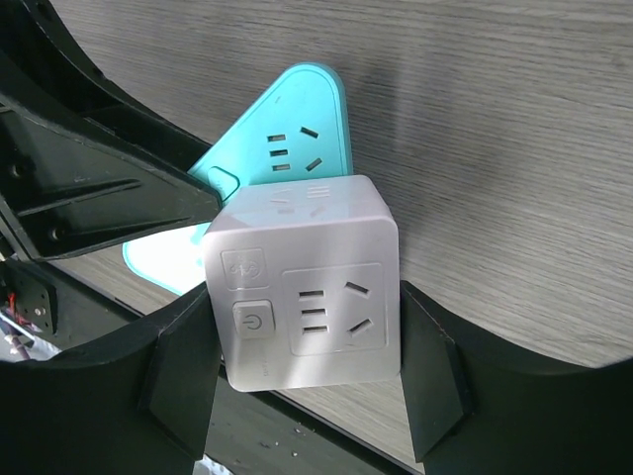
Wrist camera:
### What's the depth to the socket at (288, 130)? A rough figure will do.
160 millimeters

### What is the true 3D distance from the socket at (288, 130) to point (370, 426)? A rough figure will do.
226 millimeters

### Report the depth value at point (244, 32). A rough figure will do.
233 millimeters

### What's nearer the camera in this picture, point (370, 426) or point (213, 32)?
point (213, 32)

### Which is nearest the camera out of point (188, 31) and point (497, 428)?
point (497, 428)

